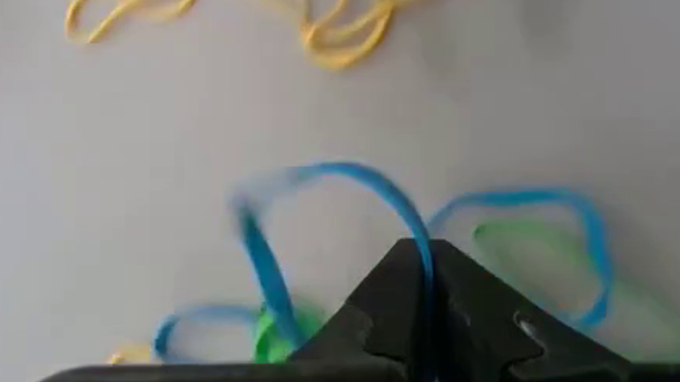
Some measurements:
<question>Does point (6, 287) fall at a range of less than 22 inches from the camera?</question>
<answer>yes</answer>
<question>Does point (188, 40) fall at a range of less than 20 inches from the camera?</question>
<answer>yes</answer>
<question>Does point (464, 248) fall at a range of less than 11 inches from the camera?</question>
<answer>yes</answer>
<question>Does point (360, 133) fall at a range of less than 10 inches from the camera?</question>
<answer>yes</answer>
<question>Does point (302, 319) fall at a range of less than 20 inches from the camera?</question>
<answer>yes</answer>
